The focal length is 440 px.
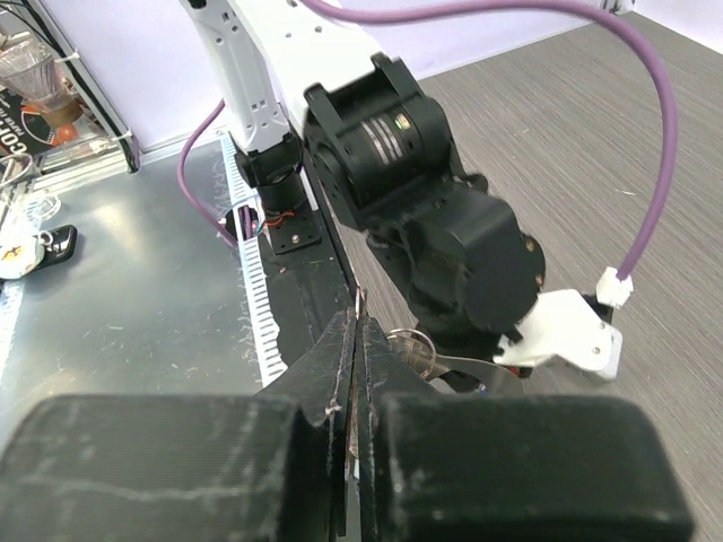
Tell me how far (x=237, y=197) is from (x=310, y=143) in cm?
46.9

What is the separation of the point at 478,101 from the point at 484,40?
0.681 feet

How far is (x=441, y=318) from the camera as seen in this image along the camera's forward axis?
0.996 ft

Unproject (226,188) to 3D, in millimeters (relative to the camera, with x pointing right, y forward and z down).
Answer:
(-225, 728, -136)

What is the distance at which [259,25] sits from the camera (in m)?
0.263

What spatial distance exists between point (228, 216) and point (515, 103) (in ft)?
1.665

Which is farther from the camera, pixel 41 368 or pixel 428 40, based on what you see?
pixel 428 40

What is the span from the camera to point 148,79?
767 millimetres

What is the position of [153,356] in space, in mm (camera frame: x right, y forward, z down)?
(-259, 542, 106)

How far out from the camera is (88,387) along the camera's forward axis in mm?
530

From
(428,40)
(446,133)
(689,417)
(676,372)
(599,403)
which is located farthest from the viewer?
(428,40)

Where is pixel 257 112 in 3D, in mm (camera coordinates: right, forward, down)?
(-120, 497, -178)

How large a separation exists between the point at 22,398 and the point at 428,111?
59.1 centimetres

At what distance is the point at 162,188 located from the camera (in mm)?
766

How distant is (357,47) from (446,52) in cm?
70.5

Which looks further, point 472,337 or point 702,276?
point 702,276

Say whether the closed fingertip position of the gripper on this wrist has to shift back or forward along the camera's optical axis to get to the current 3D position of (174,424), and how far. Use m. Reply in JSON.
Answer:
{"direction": "back", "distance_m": 0.116}

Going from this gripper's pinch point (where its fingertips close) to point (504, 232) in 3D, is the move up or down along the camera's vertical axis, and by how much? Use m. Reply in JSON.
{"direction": "up", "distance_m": 0.037}

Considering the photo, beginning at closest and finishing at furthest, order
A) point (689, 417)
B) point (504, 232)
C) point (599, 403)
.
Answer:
point (599, 403) → point (504, 232) → point (689, 417)

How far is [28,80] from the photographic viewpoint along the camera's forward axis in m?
0.772

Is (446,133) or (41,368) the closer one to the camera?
(446,133)

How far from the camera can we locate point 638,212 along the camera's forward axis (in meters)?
0.549

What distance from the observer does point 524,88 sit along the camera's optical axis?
0.763m

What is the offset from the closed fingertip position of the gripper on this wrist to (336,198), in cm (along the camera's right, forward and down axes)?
(-1.4, 12.6, -6.3)

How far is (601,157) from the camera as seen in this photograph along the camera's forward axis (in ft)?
2.042

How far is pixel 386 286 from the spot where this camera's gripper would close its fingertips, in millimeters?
401

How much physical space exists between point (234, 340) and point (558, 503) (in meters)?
0.538
